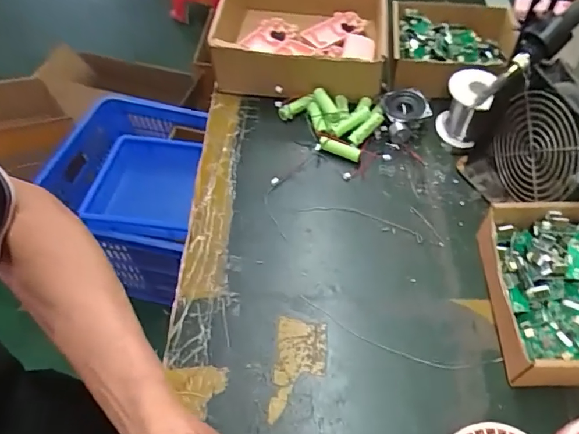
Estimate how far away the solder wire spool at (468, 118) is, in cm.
53.0
